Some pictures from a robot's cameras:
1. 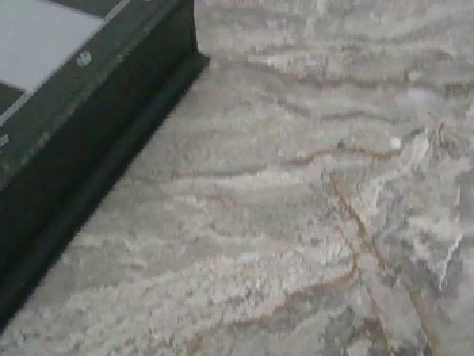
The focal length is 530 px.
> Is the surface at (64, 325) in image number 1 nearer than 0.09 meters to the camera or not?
no
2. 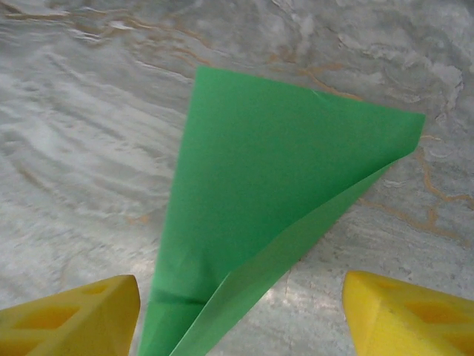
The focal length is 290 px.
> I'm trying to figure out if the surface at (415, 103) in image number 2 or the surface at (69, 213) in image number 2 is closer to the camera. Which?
the surface at (415, 103) in image number 2
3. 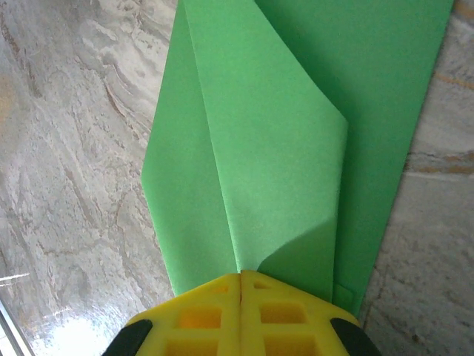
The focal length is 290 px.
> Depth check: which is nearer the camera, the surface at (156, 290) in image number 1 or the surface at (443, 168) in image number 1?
the surface at (156, 290) in image number 1
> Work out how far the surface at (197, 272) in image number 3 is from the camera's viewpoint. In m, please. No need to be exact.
0.11 meters
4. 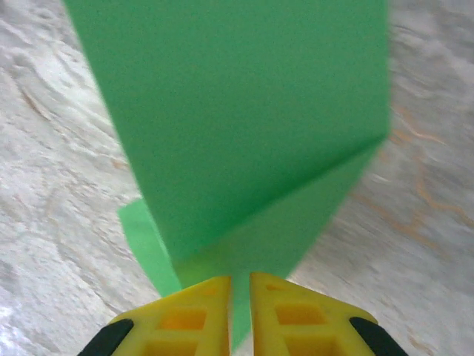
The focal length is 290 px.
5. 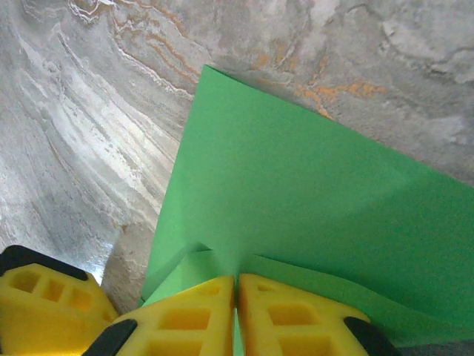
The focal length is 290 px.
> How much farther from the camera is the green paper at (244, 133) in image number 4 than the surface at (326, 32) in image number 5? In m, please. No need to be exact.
0.02 meters
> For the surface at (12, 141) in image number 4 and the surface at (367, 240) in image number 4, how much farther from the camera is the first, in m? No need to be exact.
0.03 meters
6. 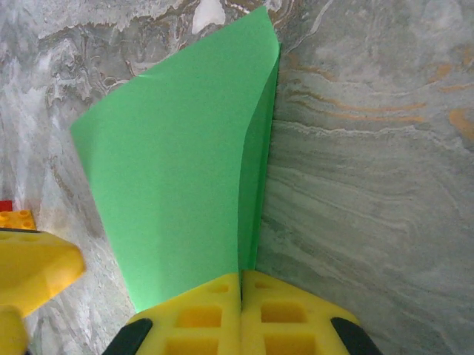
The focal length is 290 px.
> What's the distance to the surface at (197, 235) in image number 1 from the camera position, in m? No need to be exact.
0.17 meters
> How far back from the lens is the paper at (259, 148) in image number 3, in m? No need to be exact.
0.09 meters
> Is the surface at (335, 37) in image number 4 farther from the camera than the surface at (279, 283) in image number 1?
no
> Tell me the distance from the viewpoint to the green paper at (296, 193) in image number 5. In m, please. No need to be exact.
0.07 meters
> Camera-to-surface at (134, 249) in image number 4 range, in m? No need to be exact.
0.14 meters
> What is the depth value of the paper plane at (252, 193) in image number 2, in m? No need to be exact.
0.13 meters
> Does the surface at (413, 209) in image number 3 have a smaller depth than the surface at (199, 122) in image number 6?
yes
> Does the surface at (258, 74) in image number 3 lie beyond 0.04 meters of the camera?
yes
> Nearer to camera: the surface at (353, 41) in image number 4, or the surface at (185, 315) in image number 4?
the surface at (185, 315) in image number 4
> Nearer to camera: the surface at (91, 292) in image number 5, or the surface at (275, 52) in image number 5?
the surface at (275, 52) in image number 5
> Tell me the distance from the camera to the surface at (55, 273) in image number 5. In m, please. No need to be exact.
0.14 meters
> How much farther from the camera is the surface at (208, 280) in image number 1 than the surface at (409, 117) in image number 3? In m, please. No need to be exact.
0.09 meters
